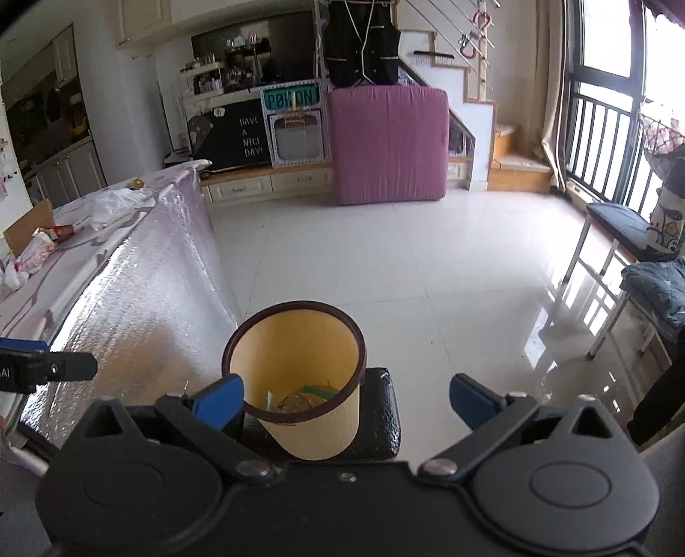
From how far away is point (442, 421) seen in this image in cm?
92.7

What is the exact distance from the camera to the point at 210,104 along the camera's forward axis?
178.5 cm

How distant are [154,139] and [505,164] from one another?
2.773m

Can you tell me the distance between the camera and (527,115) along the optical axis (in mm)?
2134

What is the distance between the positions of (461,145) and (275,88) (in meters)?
1.331

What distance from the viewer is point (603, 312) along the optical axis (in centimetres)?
119.1

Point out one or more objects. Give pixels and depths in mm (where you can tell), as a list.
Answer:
- yellow waste bin (308, 356): 688 mm
- red-and-white wrapper (34, 253)
- black block (380, 429): 689 mm
- silver foil sheet (141, 317): 418 mm
- purple mattress (389, 146): 1789 mm
- table (77, 266): 337 mm

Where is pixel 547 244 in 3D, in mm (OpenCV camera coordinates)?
(1192, -330, 1640)

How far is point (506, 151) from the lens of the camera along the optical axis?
2254 mm

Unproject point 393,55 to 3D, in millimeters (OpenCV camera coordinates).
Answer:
(265, -1482, 1521)

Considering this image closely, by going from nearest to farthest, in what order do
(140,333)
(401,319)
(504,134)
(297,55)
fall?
(140,333) → (401,319) → (297,55) → (504,134)

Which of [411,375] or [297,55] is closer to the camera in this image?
[411,375]

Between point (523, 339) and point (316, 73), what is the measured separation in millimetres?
1912

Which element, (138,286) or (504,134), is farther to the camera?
(504,134)

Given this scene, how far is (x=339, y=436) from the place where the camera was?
1.931 feet

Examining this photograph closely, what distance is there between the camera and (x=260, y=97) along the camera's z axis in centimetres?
176.5

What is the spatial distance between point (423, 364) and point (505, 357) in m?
0.321

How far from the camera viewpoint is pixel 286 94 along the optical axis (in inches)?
67.84
